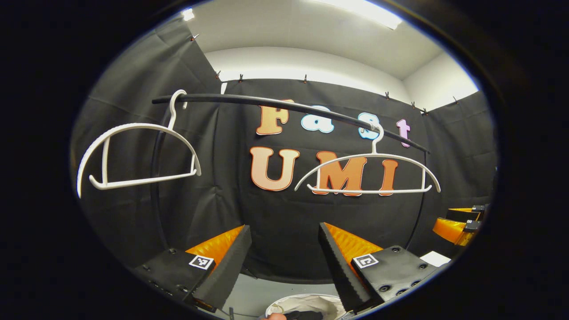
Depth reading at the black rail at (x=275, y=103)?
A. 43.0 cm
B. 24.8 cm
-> B
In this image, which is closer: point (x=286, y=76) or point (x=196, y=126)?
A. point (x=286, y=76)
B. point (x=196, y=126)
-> B
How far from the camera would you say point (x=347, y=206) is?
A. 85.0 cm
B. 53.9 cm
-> A
